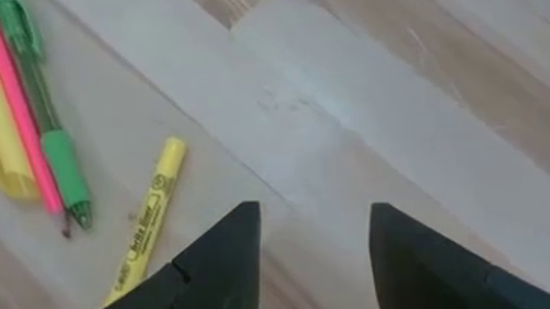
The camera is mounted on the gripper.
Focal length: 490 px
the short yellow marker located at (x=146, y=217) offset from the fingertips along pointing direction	0.084 metres
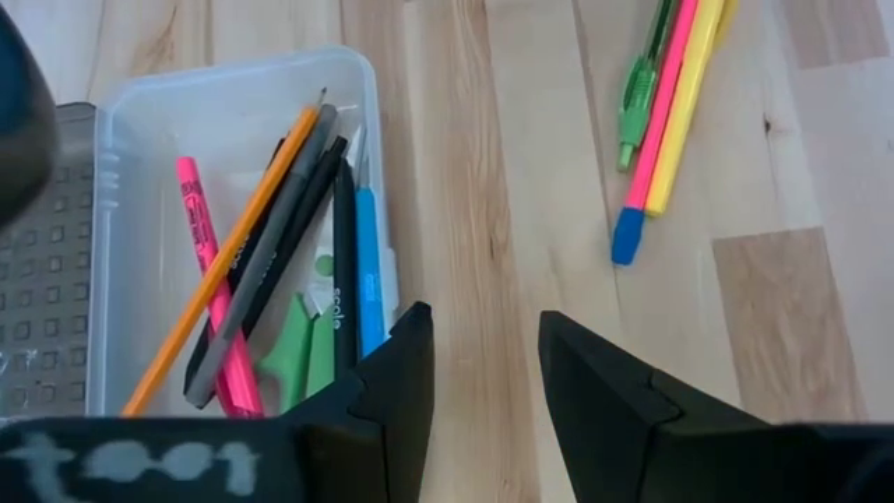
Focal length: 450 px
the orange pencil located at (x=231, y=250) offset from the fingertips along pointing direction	0.096 metres
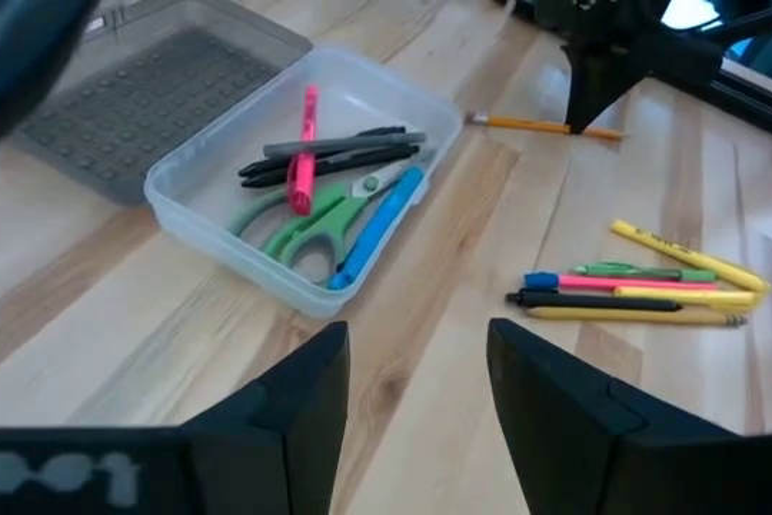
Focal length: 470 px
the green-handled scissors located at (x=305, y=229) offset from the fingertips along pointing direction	0.185 metres
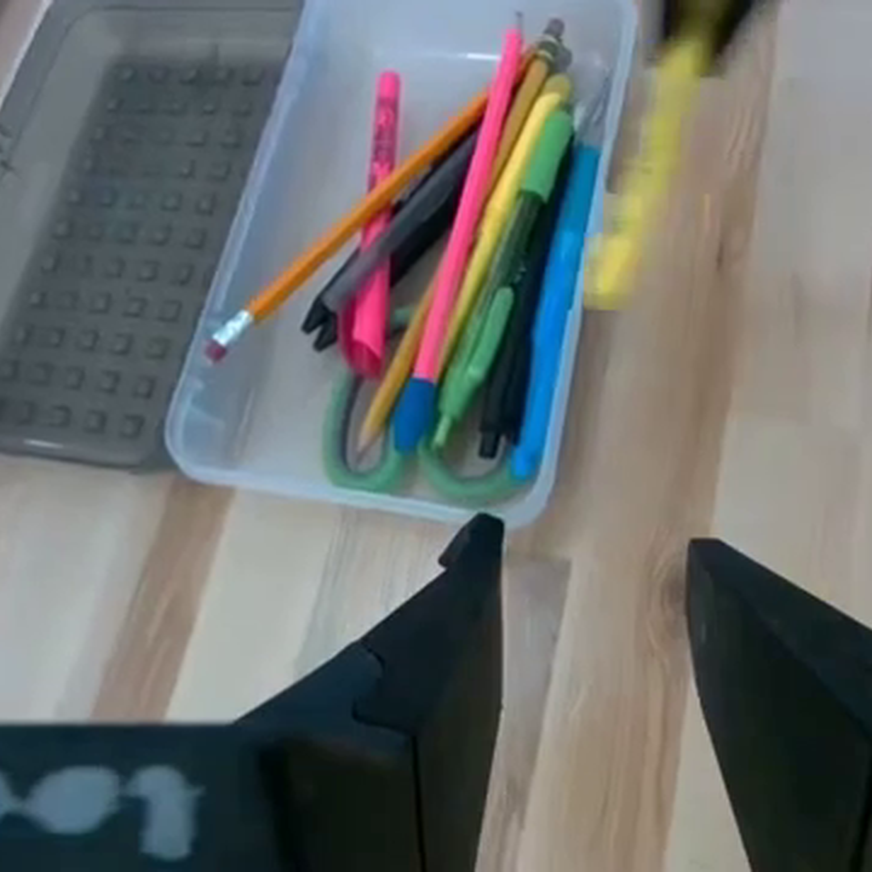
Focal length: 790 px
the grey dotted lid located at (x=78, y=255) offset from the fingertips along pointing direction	0.249 metres
